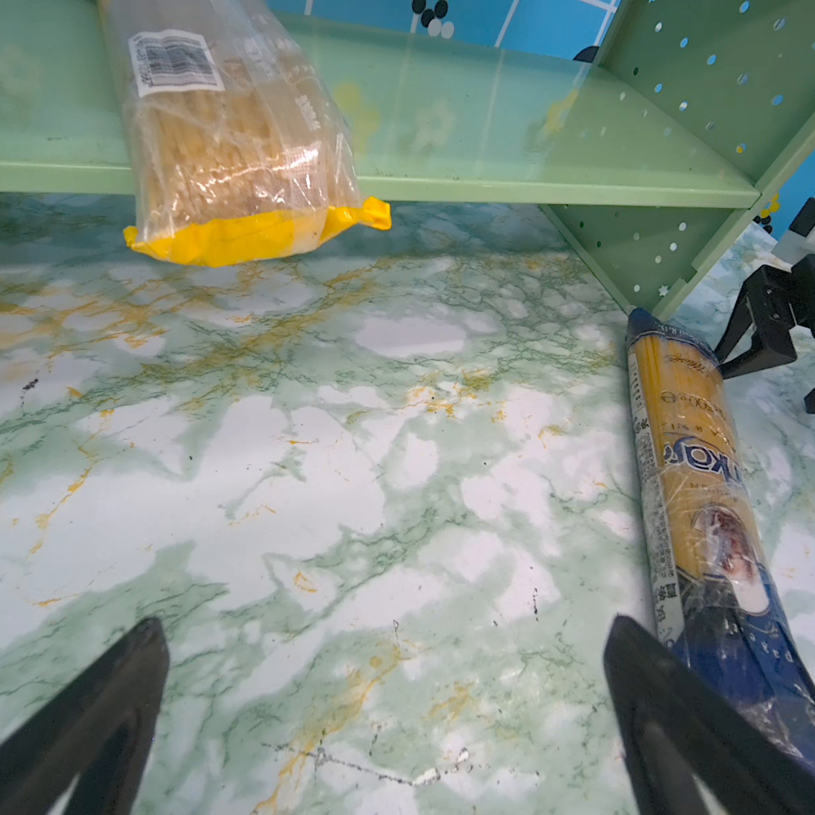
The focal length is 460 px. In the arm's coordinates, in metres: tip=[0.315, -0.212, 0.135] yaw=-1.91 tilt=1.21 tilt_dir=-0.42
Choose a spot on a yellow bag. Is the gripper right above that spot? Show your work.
Yellow bag: at (235, 128)
Spot straight below the gripper: (313, 728)
Gap right in the picture ≈ -0.051 m
Gap up in the picture ≈ 0.112 m
Picture right, in the arm's axes = (cos(yaw), sin(yaw)) = (cos(-1.91), sin(-1.91)) = (-0.333, -0.943)
Picture up, in the arm's axes = (-sin(yaw), cos(yaw)) = (0.943, -0.333)
Move = gap right × picture right + gap up × picture up = -0.051 × (-0.333, -0.943) + 0.112 × (0.943, -0.333) = (0.123, 0.011) m
New position = tip + move = (0.315, -0.212) + (0.123, 0.011) = (0.438, -0.201) m
Distance to move = √(0.123² + 0.011²) = 0.123 m
Lined up (within 0.02 m)? 0.123 ≥ 0.02, so no
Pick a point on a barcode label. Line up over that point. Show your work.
Barcode label: at (172, 55)
Spot straight below the gripper: (313, 728)
Gap right in the picture ≈ -0.077 m
Gap up in the picture ≈ 0.144 m
Picture right, in the arm's axes = (cos(yaw), sin(yaw)) = (cos(-1.91), sin(-1.91)) = (-0.333, -0.943)
Picture up, in the arm's axes = (-sin(yaw), cos(yaw)) = (0.943, -0.333)
Move = gap right × picture right + gap up × picture up = -0.077 × (-0.333, -0.943) + 0.144 × (0.943, -0.333) = (0.161, 0.025) m
New position = tip + move = (0.315, -0.212) + (0.161, 0.025) = (0.476, -0.187) m
Distance to move = √(0.161² + 0.025²) = 0.163 m
Lined up before moving (within 0.02 m)? 0.163 ≥ 0.02, so no
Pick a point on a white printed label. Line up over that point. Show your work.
White printed label: at (669, 618)
Spot straight below the gripper: (313, 728)
Gap right in the picture ≈ 0.172 m
Gap up in the picture ≈ 0.043 m
Picture right, in the arm's axes = (cos(yaw), sin(yaw)) = (cos(-1.91), sin(-1.91)) = (-0.333, -0.943)
Picture up, in the arm's axes = (-sin(yaw), cos(yaw)) = (0.943, -0.333)
Move = gap right × picture right + gap up × picture up = 0.172 × (-0.333, -0.943) + 0.043 × (0.943, -0.333) = (-0.017, -0.177) m
New position = tip + move = (0.315, -0.212) + (-0.017, -0.177) = (0.298, -0.389) m
Distance to move = √((-0.017)² + (-0.177)²) = 0.178 m
Lined up before moving (within 0.02 m)? 0.178 ≥ 0.02, so no
